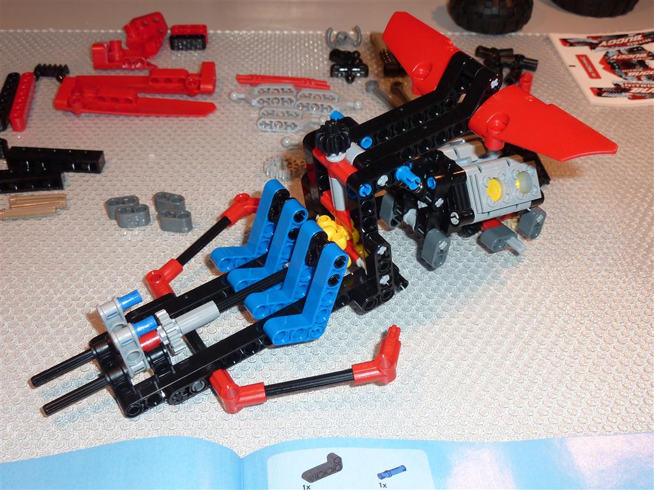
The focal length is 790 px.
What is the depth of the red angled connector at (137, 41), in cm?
50.6
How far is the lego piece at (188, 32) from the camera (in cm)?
52.2
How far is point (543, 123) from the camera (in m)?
0.28
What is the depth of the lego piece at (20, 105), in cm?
45.3
